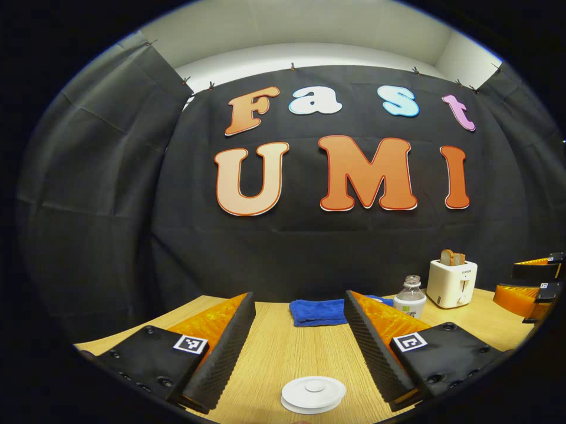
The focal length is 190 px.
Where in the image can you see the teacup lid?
(313, 393)

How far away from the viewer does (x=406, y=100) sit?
610 mm

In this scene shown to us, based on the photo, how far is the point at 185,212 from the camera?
0.709m

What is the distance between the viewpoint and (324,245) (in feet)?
2.105

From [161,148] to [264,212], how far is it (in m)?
0.623

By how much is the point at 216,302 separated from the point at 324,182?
0.653 meters

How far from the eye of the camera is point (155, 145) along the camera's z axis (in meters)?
0.675

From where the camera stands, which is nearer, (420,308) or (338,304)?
(420,308)

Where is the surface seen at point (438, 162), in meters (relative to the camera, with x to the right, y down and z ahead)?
(0.619, -0.232, 0.540)

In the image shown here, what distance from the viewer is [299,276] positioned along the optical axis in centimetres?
65.0

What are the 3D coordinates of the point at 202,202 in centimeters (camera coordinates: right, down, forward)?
(-32.4, -4.5, 70.8)

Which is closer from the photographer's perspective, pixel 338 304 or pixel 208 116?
pixel 338 304

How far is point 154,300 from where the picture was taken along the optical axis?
0.615m

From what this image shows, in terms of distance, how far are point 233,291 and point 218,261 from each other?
15.2cm

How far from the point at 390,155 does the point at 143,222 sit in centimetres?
102.8

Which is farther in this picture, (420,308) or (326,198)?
(326,198)

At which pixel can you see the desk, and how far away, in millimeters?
(284, 353), 312 millimeters

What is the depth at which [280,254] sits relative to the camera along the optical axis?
0.658 meters

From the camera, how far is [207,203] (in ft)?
2.314
